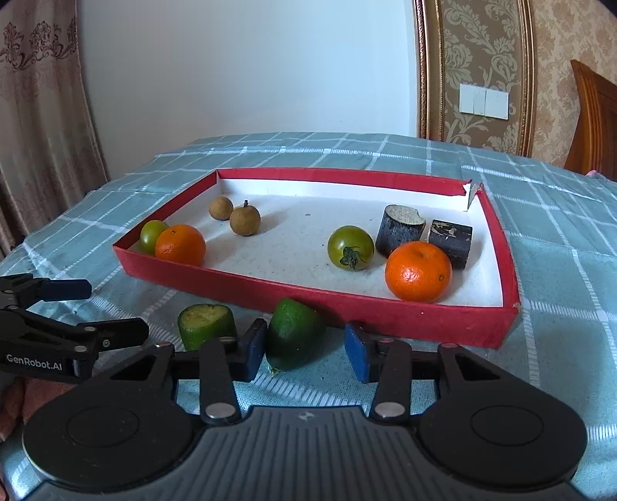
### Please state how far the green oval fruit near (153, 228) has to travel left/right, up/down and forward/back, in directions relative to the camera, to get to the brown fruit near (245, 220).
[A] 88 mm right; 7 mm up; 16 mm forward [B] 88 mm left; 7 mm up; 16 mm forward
[A]

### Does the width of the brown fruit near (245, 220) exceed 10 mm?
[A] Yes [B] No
[A]

